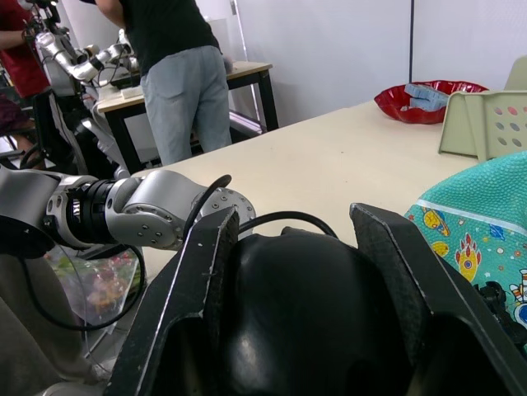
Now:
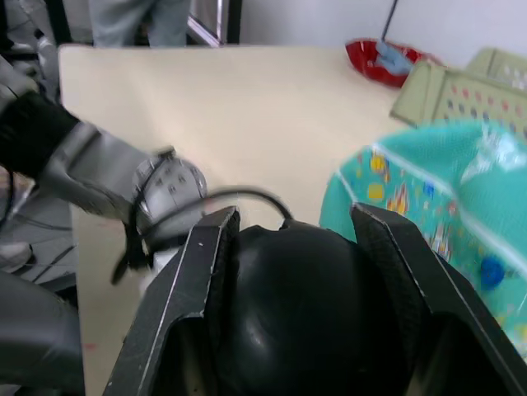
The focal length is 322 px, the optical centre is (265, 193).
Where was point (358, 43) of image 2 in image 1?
[386, 91]
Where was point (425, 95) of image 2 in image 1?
[469, 124]
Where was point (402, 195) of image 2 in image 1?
[469, 245]
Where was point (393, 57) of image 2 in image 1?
[425, 94]
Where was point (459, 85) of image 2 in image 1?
[502, 105]
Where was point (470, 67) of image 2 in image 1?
[510, 82]
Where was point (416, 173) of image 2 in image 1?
[477, 219]
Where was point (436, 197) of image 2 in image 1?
[508, 238]
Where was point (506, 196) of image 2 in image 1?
out of view
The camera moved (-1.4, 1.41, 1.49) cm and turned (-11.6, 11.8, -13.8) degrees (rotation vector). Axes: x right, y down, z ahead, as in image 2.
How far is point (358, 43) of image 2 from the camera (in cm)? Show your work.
In image 1: (386, 91)
Lens distortion: small
Corrected for the turn = (386, 91) rotated by (11.6, -11.8, 13.8) degrees = (350, 49)
Parallax in x = 350 - 358 = -8 px, too small to triangulate
Depth ≈ 75.6 cm
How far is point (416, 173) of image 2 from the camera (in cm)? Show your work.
In image 1: (477, 219)
Lens distortion: small
Corrected for the turn = (477, 219) rotated by (11.6, -11.8, 13.8) degrees = (388, 192)
Parallax in x = 388 - 416 = -28 px
Pixels from centre = 388 - 265 = 123 px
Depth = (focal length × move right - pixels from centre × move ahead) / parallax = (322 × (-1.4) - 123 × 1.49) / (-28) = (-450.8 - 183.27) / (-28) = -634.07 / (-28) = 22.6 cm
